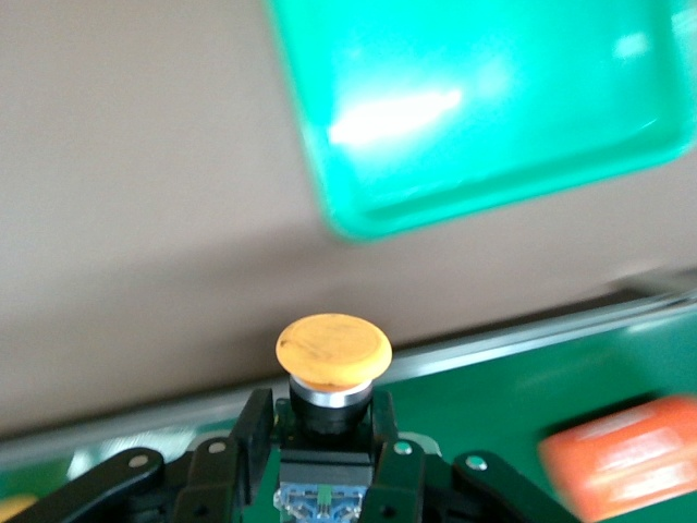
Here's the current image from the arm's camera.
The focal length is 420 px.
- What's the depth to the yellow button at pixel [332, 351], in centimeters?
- about 14.5 cm
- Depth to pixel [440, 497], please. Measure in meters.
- about 0.104 m
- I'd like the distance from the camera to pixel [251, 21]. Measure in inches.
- about 10.6 in
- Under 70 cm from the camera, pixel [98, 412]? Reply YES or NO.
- YES
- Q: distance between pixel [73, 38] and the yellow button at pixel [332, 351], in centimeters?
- about 27.3 cm
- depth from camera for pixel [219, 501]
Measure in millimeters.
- about 89 mm
